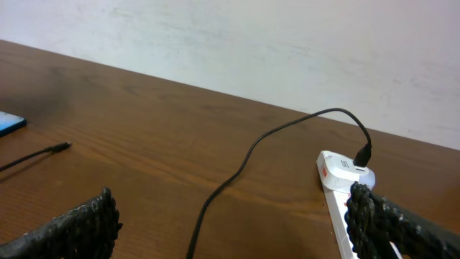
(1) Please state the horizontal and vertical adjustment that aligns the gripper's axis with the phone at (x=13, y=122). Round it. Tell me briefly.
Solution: Shift 0.34 meters left and 0.07 meters down.
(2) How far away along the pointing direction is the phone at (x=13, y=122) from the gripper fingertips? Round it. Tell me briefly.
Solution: About 0.26 meters along the axis.
